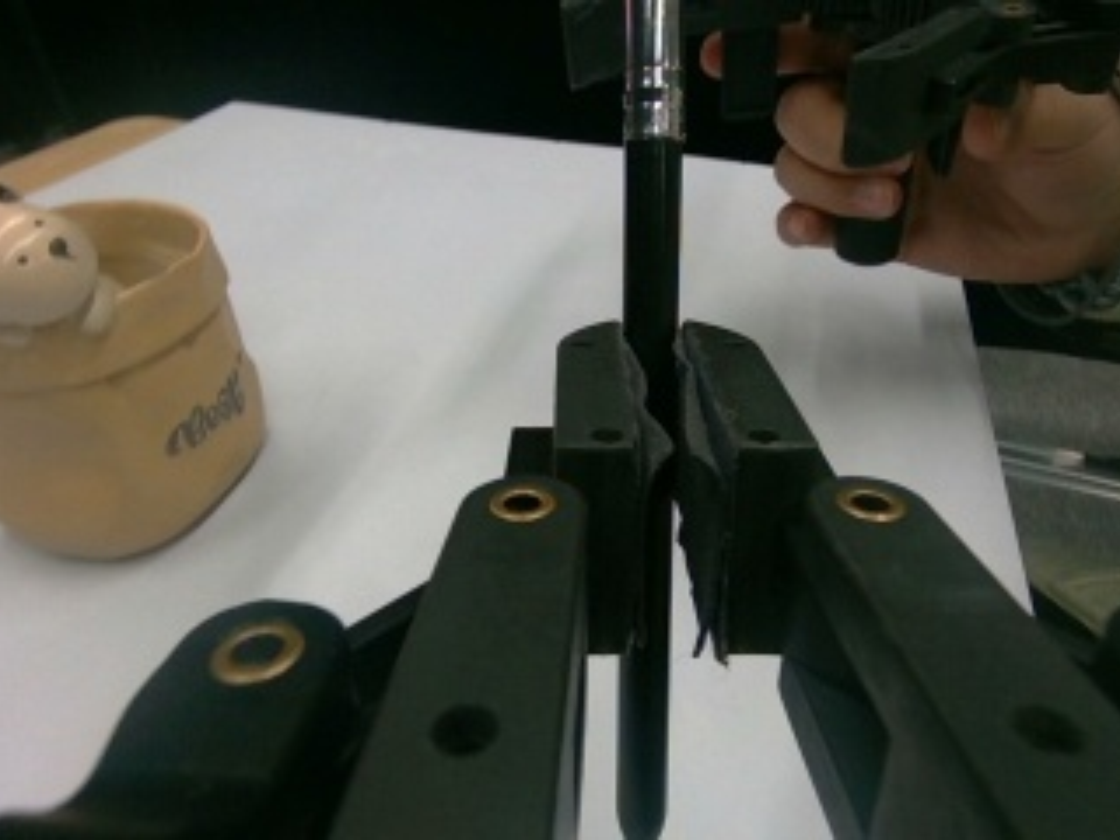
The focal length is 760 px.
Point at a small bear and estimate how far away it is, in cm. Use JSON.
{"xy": [22, 281], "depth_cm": 16.3}
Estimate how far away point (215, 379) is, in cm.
22.1
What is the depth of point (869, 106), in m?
0.157
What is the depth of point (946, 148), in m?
0.210
